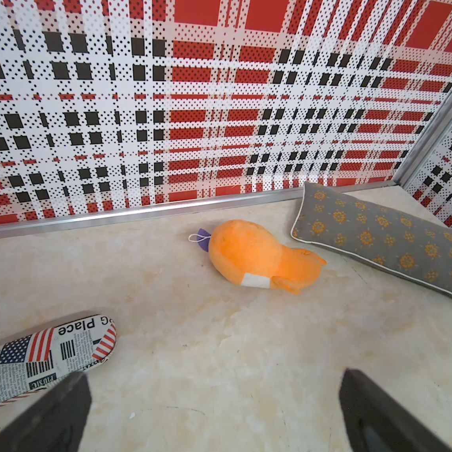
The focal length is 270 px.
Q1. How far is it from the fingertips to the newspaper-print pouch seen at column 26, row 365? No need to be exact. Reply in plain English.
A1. Estimated at 31 cm.

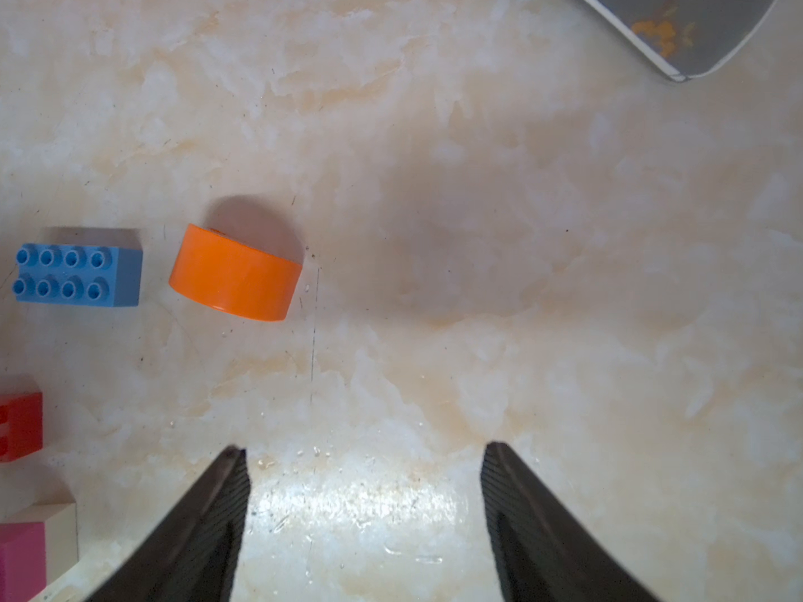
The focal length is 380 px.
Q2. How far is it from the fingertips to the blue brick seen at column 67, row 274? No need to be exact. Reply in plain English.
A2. Estimated at 21 cm.

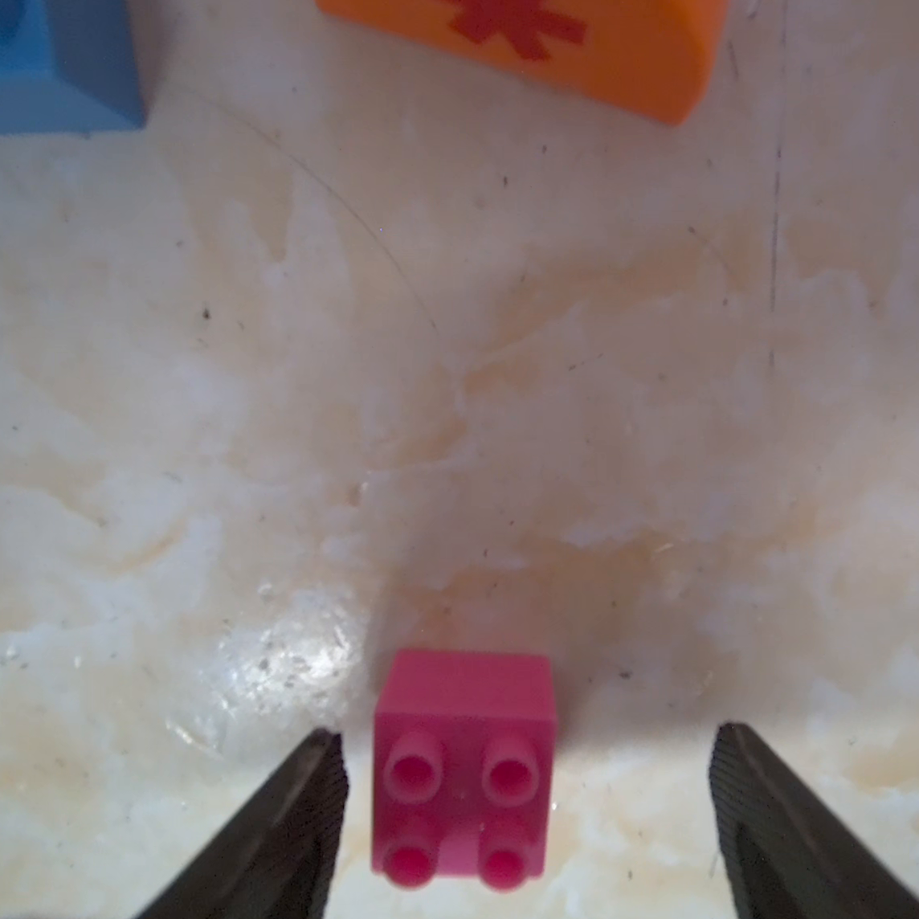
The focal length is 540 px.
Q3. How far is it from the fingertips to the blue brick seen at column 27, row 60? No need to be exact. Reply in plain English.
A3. Estimated at 13 cm.

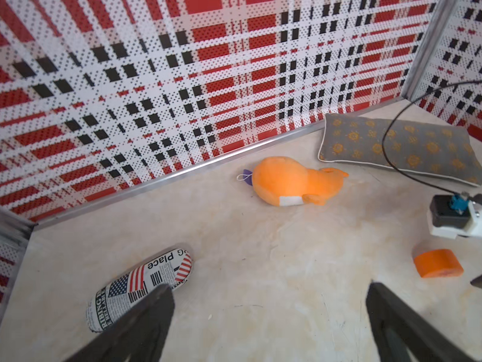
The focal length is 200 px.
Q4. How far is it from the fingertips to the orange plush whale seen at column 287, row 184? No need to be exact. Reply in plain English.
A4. Estimated at 31 cm.

